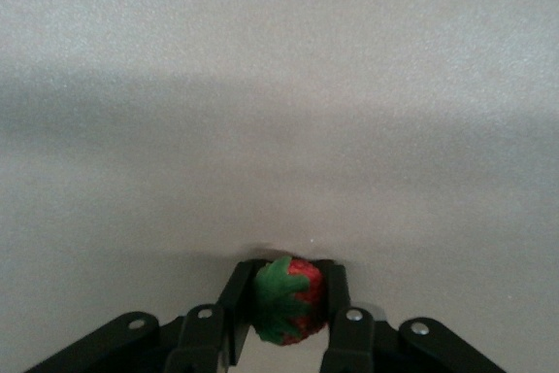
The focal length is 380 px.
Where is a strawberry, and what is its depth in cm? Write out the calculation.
Position in the image: (289, 285)
Edge pixels: (289, 256), (289, 344)
Size in the image = 344 − 256 = 88 px
True size ≈ 3.1 cm
Distance from the camera = focal length × true size / size in the image = 380 × 3.1 / 88 = 13.4 cm
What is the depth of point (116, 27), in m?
0.137
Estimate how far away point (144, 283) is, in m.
0.155
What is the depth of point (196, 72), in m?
0.141
